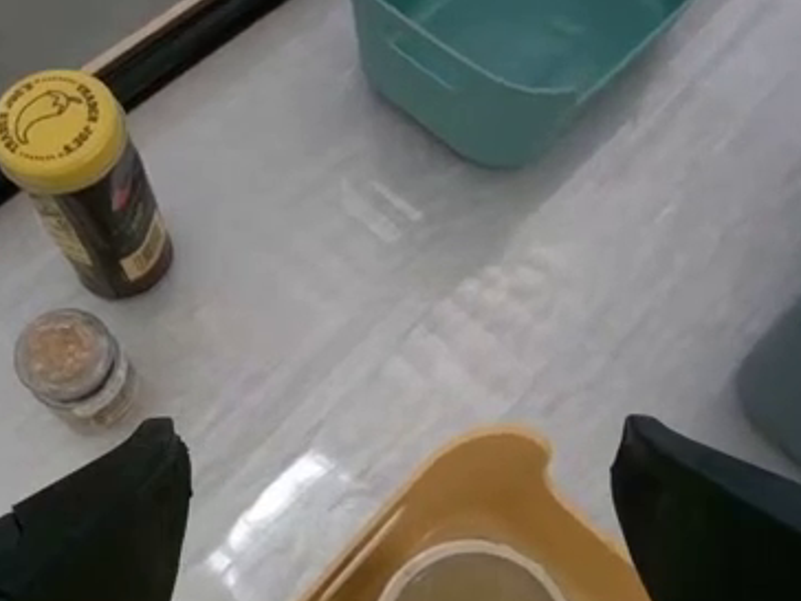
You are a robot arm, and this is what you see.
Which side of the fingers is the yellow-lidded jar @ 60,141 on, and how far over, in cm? Left: 11.2 centimetres
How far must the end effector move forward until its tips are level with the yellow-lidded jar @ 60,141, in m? 0.175 metres
